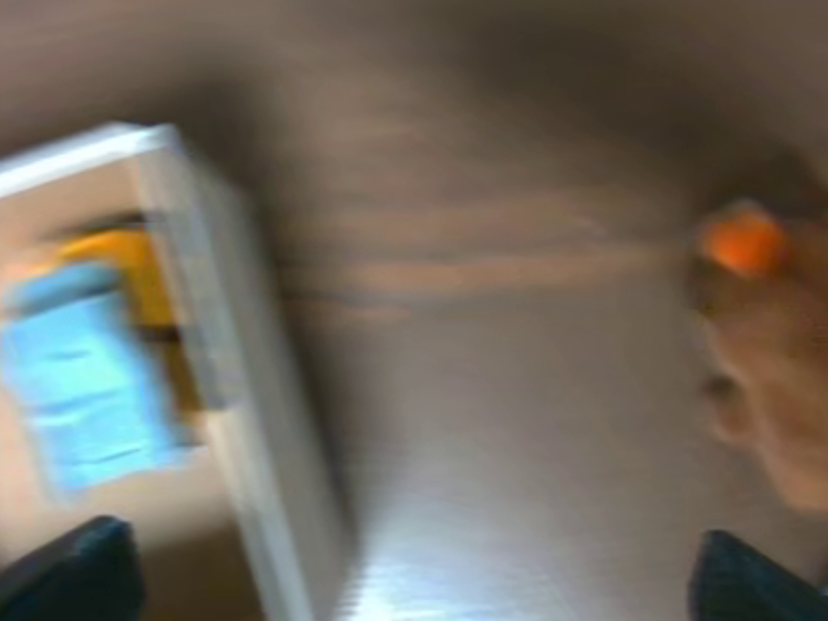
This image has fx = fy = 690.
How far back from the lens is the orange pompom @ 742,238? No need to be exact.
10 in
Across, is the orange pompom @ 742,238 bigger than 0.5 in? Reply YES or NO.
YES
